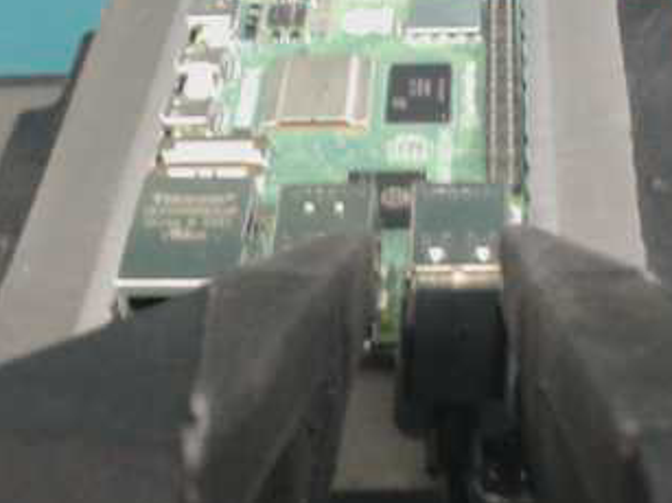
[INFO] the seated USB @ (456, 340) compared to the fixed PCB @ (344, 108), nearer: the seated USB
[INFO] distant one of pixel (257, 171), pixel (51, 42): pixel (51, 42)
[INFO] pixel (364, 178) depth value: 8.7 inches
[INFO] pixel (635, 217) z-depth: 8.1 inches
